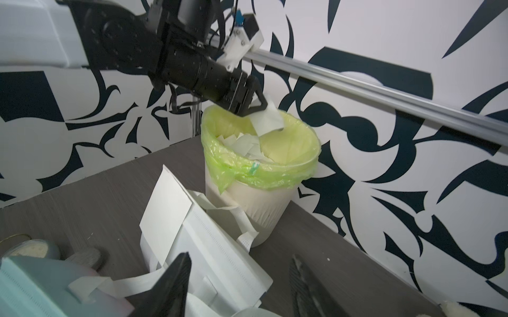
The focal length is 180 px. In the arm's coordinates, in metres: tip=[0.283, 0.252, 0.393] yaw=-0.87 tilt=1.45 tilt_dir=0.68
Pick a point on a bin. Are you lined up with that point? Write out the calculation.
Bin: at (258, 202)
Going straight down, the gripper lands: below the picture
Gap right in the picture ≈ 0.051 m
Gap up in the picture ≈ 0.197 m
Picture right, in the arm's axes = (cos(yaw), sin(yaw)) = (cos(-0.87), sin(-0.87)) = (0.645, -0.764)
Picture up, in the arm's axes = (-sin(yaw), cos(yaw)) = (0.764, 0.645)
Move = gap right × picture right + gap up × picture up = 0.051 × (0.645, -0.764) + 0.197 × (0.764, 0.645) = (0.183, 0.088) m
Target = tip + move = (0.283, 0.252) + (0.183, 0.088) = (0.466, 0.340) m
Length of the move = √(0.183² + 0.088²) = 0.203 m
Lined up (within 0.02 m)? 0.203 ≥ 0.02, so no
